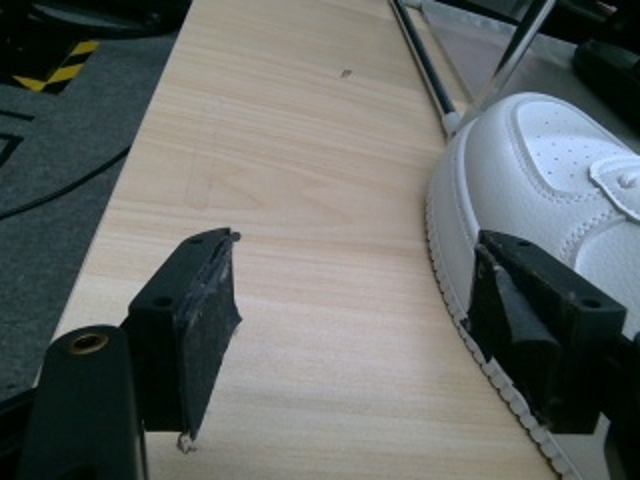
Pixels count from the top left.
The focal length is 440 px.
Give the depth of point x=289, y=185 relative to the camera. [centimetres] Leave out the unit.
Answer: 20.4
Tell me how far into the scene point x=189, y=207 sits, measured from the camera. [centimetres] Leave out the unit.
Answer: 17.9
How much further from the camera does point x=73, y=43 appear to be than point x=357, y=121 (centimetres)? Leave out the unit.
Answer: 108.2
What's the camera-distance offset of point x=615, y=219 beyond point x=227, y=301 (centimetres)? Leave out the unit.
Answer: 4.3
